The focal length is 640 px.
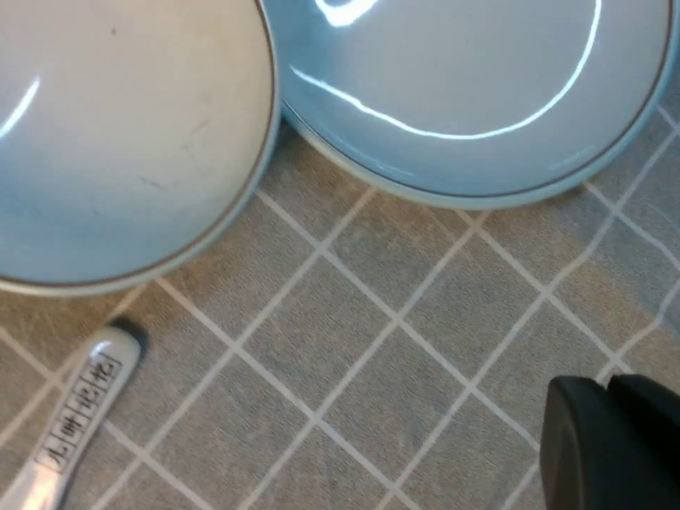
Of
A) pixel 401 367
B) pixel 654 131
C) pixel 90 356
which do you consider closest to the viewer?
pixel 90 356

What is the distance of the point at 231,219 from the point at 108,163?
0.051 metres

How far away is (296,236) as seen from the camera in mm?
242

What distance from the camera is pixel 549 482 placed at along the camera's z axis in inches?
4.54

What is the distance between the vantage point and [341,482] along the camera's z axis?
237mm

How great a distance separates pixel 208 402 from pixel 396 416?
0.231ft

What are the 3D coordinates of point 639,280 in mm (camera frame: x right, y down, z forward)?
(124, 11, 263)

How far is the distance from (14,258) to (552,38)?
210mm

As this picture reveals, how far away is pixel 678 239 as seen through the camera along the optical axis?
26.8 cm

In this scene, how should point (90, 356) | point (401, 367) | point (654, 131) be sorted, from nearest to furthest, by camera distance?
point (90, 356), point (401, 367), point (654, 131)

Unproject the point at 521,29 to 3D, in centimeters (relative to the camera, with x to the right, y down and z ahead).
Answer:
(7.1, -8.8, 25.1)

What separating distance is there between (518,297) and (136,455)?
0.155 m

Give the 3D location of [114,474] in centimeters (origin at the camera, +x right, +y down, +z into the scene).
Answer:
(-7.9, 7.7, 22.5)

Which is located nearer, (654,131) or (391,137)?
(391,137)

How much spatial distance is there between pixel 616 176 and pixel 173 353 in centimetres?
19.1

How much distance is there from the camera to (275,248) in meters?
0.240

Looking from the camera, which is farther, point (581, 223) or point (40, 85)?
point (581, 223)

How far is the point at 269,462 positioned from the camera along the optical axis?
0.234m

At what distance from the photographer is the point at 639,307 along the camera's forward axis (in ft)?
0.860

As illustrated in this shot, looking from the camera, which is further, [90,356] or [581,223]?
[581,223]

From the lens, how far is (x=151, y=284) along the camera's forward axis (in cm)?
23.3

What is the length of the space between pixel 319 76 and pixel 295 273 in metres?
0.073

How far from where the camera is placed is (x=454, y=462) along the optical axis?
244 mm
